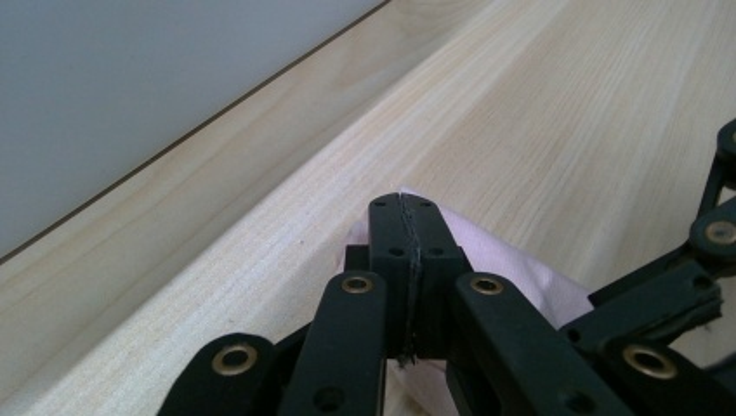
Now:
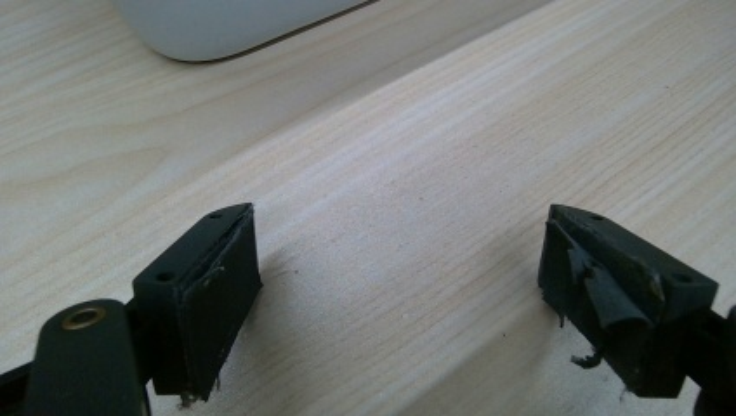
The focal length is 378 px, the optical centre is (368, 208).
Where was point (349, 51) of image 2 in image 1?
[67, 282]
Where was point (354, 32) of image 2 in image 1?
[76, 248]
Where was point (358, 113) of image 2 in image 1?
[76, 389]
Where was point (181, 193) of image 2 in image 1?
out of view
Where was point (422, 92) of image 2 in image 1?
[167, 327]
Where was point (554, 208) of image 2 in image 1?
on the gripper
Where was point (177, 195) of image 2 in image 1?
out of view
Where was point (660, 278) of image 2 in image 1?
on the gripper
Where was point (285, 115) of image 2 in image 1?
out of view
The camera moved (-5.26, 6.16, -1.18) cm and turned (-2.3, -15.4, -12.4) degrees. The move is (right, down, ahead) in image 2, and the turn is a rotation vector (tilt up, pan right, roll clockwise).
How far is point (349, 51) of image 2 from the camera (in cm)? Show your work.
Match in image 1: (67, 282)
Lens distortion: small
Without the rotation = (67, 282) rotated by (2.3, 15.4, 12.4) degrees = (201, 210)
Disparity in y = 210 - 51 = 159 px
Pixels from centre = 210 - 208 = 2 px
Depth = (focal length * move down - pixels from centre * move ahead) / disparity = (378 * 6.16 - 2 * (-1.18)) / 159 = (2328.48 - (-2.36)) / 159 = 2330.84 / 159 = 14.7 cm
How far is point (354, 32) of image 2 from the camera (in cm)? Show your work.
Match in image 1: (76, 248)
Lens distortion: small
Without the rotation = (76, 248) rotated by (2.3, 15.4, 12.4) degrees = (213, 184)
Disparity in y = 184 - 32 = 152 px
Pixels from centre = 184 - 208 = -24 px
Depth = (focal length * move down - pixels from centre * move ahead) / disparity = (378 * 6.16 - (-24) * (-1.18)) / 152 = (2328.48 - 28.32) / 152 = 2300.16 / 152 = 15.1 cm
